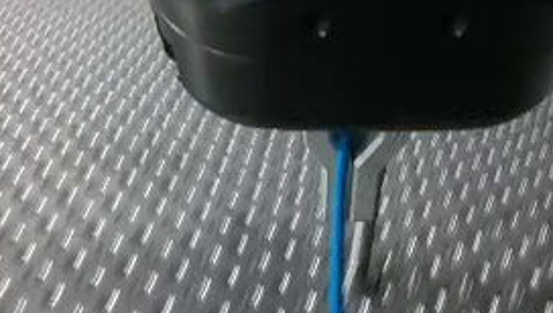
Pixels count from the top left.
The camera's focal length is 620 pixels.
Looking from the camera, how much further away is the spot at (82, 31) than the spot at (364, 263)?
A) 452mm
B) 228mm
B
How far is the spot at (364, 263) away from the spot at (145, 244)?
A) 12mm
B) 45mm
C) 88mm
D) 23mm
C
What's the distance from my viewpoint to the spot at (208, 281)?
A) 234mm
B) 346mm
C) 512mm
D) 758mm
A
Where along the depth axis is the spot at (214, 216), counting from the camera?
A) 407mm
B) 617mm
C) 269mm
C
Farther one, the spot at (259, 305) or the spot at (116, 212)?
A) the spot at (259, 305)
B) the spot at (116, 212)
B
